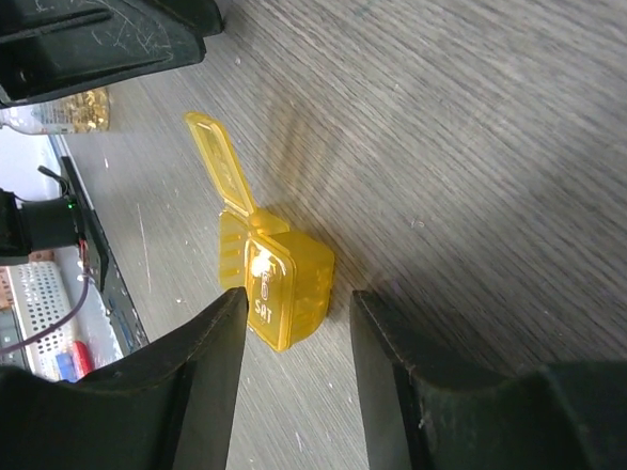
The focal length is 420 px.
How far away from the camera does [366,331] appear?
0.348 ft

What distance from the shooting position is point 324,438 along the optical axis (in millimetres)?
185

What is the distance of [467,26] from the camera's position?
0.342 feet

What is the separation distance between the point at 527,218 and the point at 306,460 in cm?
16.3

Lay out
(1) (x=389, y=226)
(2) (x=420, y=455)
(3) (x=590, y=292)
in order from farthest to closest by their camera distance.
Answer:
(1) (x=389, y=226)
(3) (x=590, y=292)
(2) (x=420, y=455)

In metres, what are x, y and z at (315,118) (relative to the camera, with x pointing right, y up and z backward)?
(0.001, 0.043, -0.154)

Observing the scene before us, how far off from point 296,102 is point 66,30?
0.091m

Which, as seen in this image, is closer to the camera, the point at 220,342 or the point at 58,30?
the point at 220,342

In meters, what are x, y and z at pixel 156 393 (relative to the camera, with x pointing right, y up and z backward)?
(-0.023, -0.023, -0.060)

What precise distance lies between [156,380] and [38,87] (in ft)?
0.519

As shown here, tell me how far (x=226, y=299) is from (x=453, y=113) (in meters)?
0.084

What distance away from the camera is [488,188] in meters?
0.107

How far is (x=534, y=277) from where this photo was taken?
0.332 ft

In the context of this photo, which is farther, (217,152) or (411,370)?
(217,152)

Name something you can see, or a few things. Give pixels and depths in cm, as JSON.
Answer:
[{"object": "pill box", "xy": [278, 280], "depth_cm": 14.7}]

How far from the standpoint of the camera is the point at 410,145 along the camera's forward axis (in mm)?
123

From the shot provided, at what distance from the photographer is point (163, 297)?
0.337 meters

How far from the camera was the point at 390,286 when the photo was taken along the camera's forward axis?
0.139 meters
